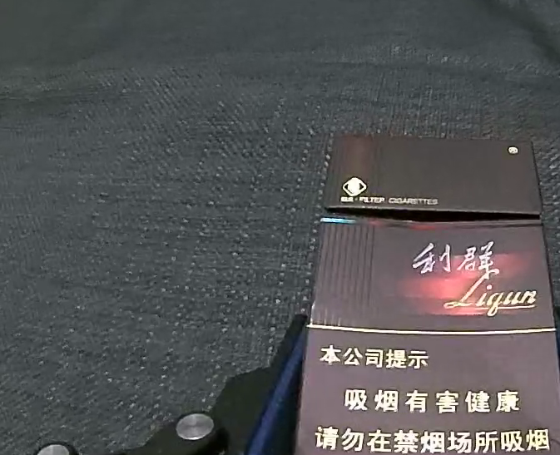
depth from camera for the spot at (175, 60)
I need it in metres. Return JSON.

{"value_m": 0.217}

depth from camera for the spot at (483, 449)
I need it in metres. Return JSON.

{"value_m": 0.085}

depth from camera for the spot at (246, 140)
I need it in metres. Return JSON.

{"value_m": 0.177}

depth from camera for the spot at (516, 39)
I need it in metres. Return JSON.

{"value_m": 0.212}

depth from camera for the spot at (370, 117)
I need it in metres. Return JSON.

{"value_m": 0.175}

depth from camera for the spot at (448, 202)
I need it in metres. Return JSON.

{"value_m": 0.121}

